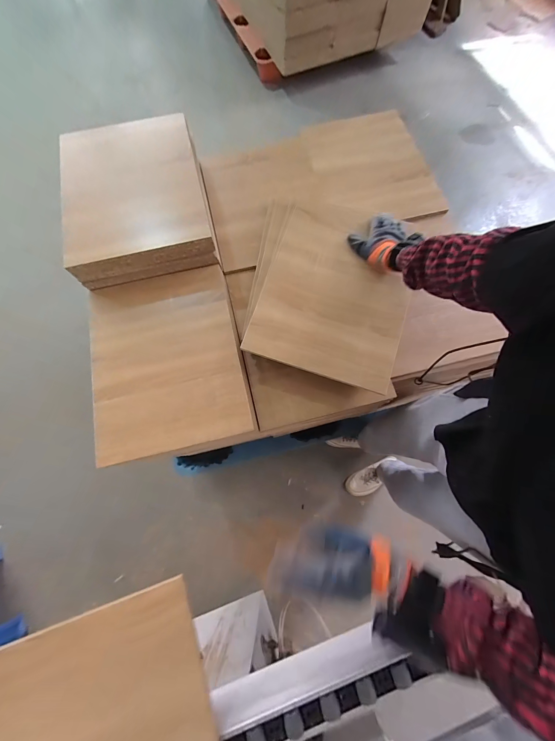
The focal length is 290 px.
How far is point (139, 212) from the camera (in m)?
0.674
